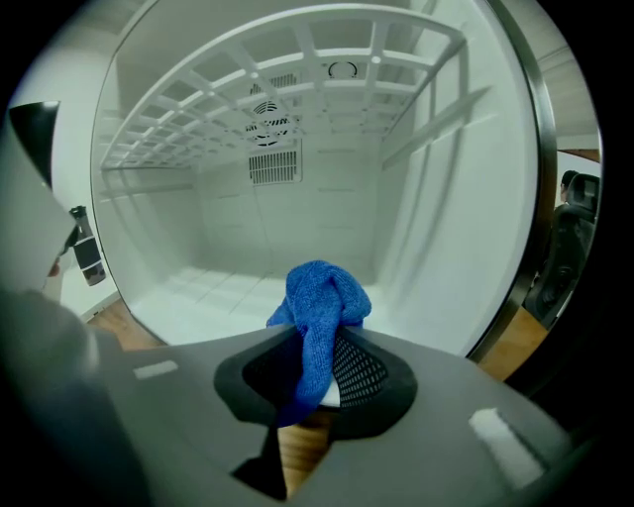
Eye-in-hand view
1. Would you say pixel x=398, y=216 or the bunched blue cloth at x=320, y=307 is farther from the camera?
pixel x=398, y=216
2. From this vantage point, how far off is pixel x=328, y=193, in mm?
230 mm
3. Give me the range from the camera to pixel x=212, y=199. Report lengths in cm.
26.1 cm
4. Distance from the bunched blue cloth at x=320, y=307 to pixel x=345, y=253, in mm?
174 mm
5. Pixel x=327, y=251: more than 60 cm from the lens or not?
no
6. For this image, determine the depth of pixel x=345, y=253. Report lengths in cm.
25.7 cm
